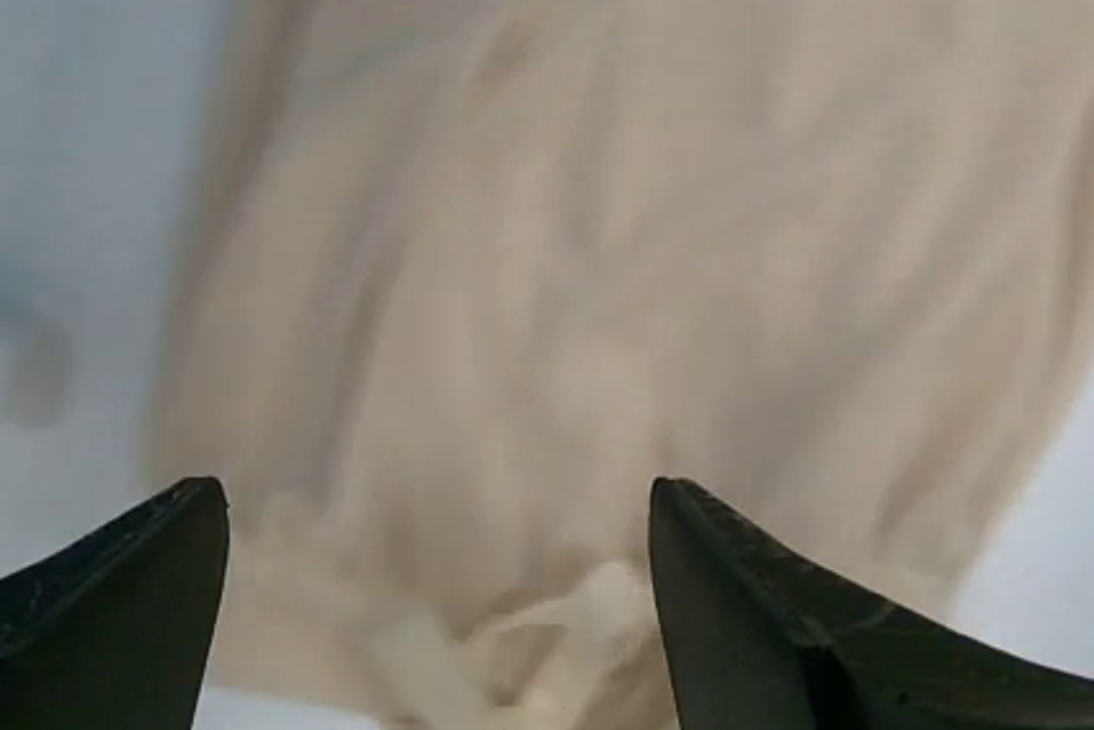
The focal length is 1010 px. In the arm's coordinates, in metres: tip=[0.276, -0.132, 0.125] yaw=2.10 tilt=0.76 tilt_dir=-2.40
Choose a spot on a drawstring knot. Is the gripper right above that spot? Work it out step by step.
Drawstring knot: at (527, 687)
Where the gripper would land: (529, 391)
Gap right in the picture ≈ -0.001 m
Gap up in the picture ≈ -0.081 m
Picture right, in the arm's axes = (cos(yaw), sin(yaw)) = (cos(2.10), sin(2.10)) = (-0.505, 0.863)
Picture up, in the arm's axes = (-sin(yaw), cos(yaw)) = (-0.863, -0.505)
Move = gap right × picture right + gap up × picture up = -0.001 × (-0.505, 0.863) + (-0.081) × (-0.863, -0.505) = (0.070, 0.040) m
Target = tip + move = (0.276, -0.132) + (0.070, 0.040) = (0.346, -0.092) m
Distance to move = √(0.070² + 0.040²) = 0.081 m
Lined up (within 0.02 m)? 0.081 ≥ 0.02, so no
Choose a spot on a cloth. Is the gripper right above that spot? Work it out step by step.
Cloth: at (721, 145)
Where the gripper would land: (529, 391)
Gap right in the picture ≈ 0.045 m
Gap up in the picture ≈ 0.058 m
Picture right, in the arm's axes = (cos(yaw), sin(yaw)) = (cos(2.10), sin(2.10)) = (-0.505, 0.863)
Picture up, in the arm's axes = (-sin(yaw), cos(yaw)) = (-0.863, -0.505)
Move = gap right × picture right + gap up × picture up = 0.045 × (-0.505, 0.863) + 0.058 × (-0.863, -0.505) = (-0.073, 0.010) m
Target = tip + move = (0.276, -0.132) + (-0.073, 0.010) = (0.203, -0.122) m
Distance to move = √((-0.073)² + 0.010²) = 0.074 m
Lined up (within 0.02 m)? 0.074 ≥ 0.02, so no
